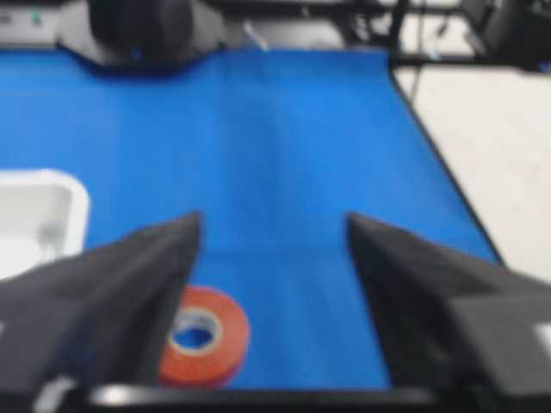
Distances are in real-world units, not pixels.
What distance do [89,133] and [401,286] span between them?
50.0cm

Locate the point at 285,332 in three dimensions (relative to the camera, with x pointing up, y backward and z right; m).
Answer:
(-0.097, -0.408, 0.015)

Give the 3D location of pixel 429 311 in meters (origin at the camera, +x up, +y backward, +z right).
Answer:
(-0.019, -0.097, 0.029)

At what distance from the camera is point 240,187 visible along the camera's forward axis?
52.4 cm

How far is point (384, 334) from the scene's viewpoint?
0.13 metres

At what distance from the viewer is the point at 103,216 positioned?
1.566 feet

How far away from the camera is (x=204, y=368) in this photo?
0.35m

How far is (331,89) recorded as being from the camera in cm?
66.8

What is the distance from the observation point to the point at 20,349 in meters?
0.09

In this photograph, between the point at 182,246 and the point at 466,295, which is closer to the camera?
the point at 466,295

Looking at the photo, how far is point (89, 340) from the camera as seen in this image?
92 millimetres

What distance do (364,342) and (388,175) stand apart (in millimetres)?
208

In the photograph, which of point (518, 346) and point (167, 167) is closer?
point (518, 346)

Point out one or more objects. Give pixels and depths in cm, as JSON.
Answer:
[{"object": "tape", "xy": [225, 340], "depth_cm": 37.1}]

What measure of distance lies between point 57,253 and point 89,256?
1.146ft

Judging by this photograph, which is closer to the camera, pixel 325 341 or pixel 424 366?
pixel 424 366

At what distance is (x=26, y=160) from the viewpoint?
52.2 centimetres
